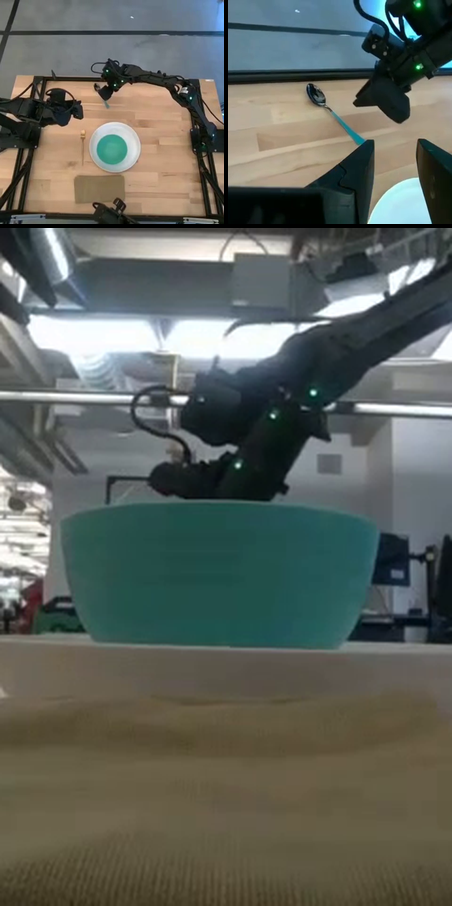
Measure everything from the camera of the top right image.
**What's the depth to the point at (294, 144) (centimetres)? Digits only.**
37.3

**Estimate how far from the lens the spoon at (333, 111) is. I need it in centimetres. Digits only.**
43.3

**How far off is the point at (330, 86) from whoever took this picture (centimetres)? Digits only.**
46.7

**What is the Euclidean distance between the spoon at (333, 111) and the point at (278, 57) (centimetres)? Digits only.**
124.4

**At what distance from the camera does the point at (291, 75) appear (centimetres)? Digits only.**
43.9

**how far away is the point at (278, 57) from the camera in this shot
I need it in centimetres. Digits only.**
153.4

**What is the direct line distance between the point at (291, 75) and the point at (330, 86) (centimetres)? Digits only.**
8.5

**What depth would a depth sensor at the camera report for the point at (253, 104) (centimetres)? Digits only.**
39.6

